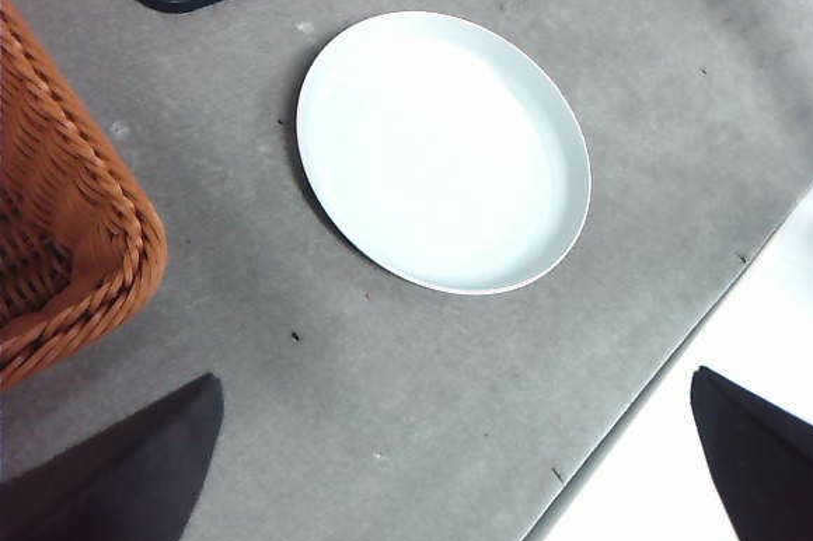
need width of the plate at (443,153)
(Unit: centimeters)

18.8cm

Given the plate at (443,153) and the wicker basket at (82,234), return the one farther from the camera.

the plate

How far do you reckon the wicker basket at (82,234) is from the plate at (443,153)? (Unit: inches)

7.9in

